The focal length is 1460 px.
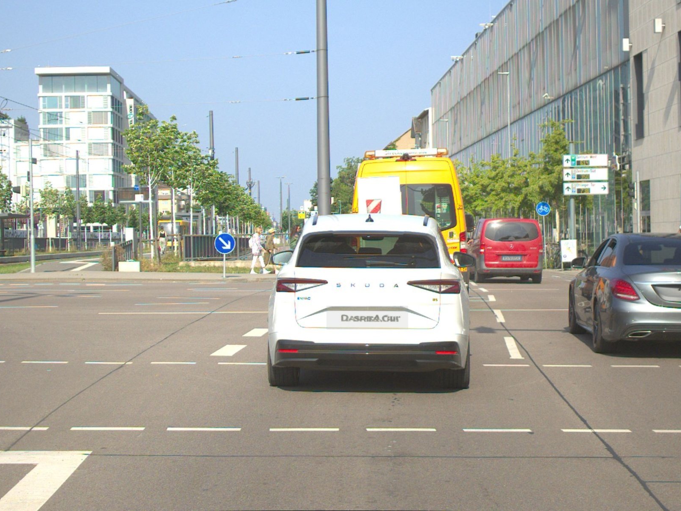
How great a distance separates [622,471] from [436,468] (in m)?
1.16

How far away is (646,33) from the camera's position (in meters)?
64.4

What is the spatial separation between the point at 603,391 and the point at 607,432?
2709 mm

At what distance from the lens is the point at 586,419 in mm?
11557

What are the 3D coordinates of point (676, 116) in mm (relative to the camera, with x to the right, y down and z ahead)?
(13573, -5543, 58956)

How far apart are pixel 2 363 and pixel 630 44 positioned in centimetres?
5669

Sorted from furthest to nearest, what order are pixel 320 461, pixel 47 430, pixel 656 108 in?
pixel 656 108
pixel 47 430
pixel 320 461

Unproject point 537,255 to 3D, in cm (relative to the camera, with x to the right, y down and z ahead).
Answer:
(545, 0, 4035)

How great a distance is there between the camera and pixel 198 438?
10.4 meters

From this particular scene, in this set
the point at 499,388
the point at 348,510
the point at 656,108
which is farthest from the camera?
the point at 656,108

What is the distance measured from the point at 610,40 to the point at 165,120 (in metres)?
27.9

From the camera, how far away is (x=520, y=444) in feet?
33.3

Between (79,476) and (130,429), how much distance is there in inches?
79.5

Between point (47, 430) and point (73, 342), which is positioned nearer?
point (47, 430)

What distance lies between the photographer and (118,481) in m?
8.76

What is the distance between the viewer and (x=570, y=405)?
12526 mm

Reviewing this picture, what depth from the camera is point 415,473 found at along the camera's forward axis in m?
9.12

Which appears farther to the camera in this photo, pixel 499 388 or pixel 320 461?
pixel 499 388

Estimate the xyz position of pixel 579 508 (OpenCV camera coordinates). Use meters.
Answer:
(1.31, 1.38, 8.02)

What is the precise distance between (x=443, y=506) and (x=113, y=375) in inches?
275

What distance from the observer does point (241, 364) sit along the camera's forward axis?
51.1 ft

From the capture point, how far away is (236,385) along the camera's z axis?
13.6m

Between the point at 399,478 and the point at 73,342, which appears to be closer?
the point at 399,478
